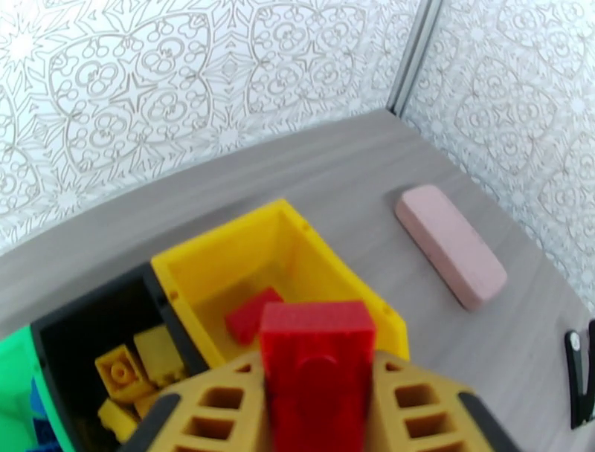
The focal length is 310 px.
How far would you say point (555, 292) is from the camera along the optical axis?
13.25 inches

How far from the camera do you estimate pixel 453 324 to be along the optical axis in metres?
0.29

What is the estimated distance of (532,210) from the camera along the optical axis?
445mm

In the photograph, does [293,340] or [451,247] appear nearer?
[293,340]

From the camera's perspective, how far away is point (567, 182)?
37.1 cm

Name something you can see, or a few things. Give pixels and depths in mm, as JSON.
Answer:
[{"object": "red lego", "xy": [317, 334], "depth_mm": 75}, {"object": "yellow bin", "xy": [230, 268], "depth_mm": 255}]

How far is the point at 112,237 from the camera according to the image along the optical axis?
28.2cm

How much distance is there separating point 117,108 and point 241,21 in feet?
0.56

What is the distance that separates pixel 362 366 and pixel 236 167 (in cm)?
34.2

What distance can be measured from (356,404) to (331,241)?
0.26 m

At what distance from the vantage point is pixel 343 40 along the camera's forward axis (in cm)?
40.6

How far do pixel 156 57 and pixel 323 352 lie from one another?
0.33 m

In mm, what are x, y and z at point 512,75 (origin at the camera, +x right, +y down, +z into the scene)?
(333, -235, 387)

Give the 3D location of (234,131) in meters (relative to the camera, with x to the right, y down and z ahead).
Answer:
(-0.108, -0.119, 0.413)

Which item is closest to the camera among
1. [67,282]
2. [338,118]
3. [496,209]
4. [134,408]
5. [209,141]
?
[134,408]

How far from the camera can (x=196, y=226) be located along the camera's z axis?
314 mm

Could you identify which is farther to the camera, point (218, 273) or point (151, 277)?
point (218, 273)

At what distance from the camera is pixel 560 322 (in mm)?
303
